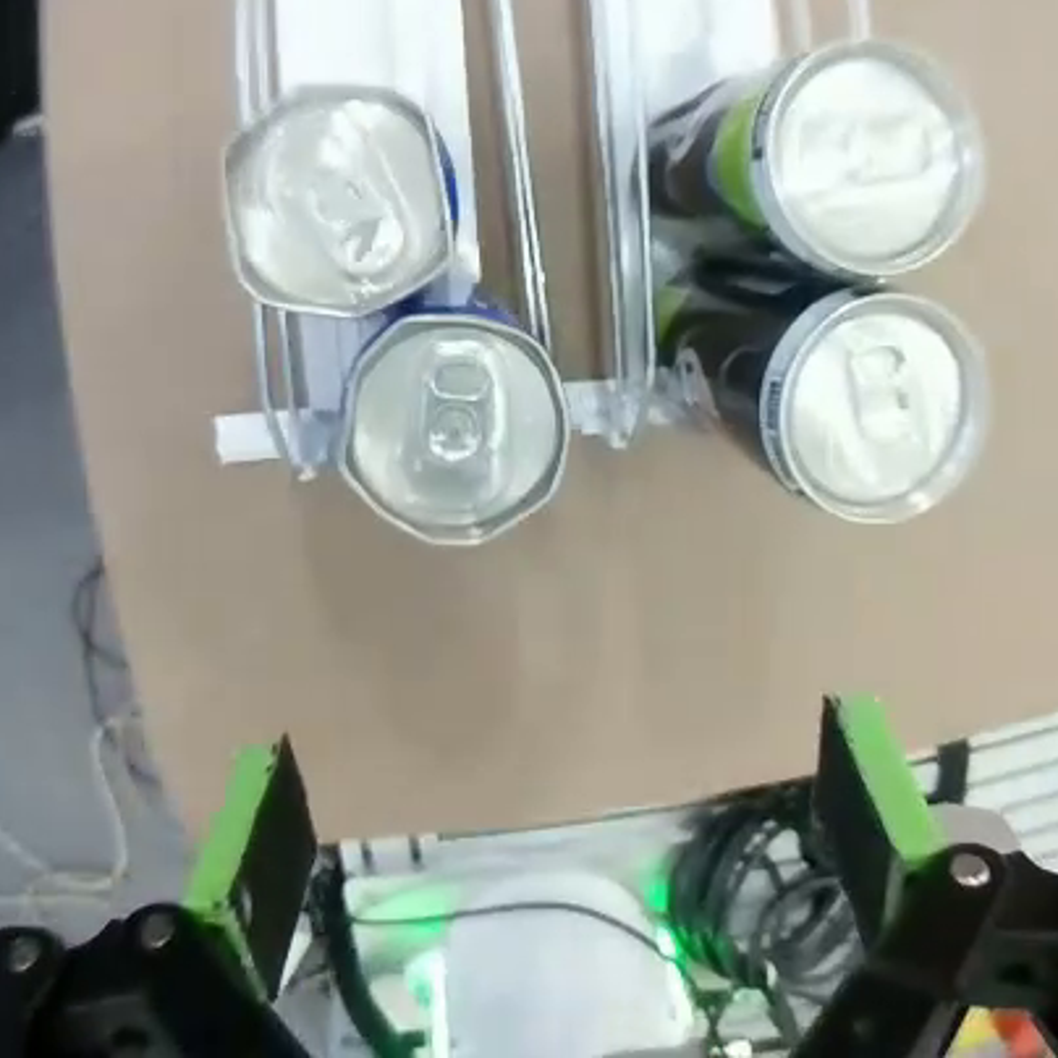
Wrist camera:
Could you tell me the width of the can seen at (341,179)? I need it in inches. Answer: 2 inches
